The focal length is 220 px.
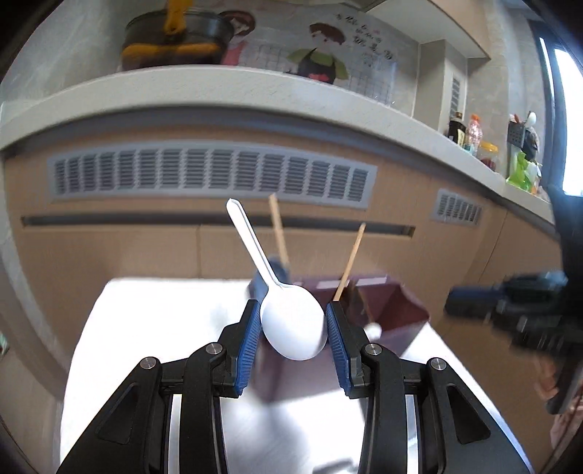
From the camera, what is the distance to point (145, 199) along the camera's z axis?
279 mm

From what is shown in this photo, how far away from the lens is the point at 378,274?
1.568 feet

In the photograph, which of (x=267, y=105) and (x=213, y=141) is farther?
(x=213, y=141)

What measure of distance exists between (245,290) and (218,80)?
31.8 cm

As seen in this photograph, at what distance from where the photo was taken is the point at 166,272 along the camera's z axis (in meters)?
0.342

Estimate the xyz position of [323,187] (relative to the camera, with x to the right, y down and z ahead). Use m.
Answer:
(0.050, -0.094, 0.350)

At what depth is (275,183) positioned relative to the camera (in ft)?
1.072

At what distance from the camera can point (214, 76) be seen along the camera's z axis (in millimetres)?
210

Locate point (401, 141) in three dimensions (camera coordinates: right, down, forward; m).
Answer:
(0.186, -0.178, 0.319)

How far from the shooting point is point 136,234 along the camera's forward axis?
29.9cm

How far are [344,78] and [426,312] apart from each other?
95.1 cm

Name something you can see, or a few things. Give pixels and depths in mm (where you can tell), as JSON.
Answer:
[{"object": "white table", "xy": [153, 328], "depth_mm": 245}, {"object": "dark pot", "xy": [175, 37]}, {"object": "pale countertop", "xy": [219, 88], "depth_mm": 220}, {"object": "dark maroon utensil box", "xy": [397, 306], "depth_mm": 254}, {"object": "white plastic spoon", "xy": [292, 328], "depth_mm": 111}]

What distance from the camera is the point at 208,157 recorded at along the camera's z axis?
281 millimetres

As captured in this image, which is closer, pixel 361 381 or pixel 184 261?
pixel 361 381

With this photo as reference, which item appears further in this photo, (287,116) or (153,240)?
(153,240)

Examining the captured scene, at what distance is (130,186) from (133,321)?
19.6 centimetres

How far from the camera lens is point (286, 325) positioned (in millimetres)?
112
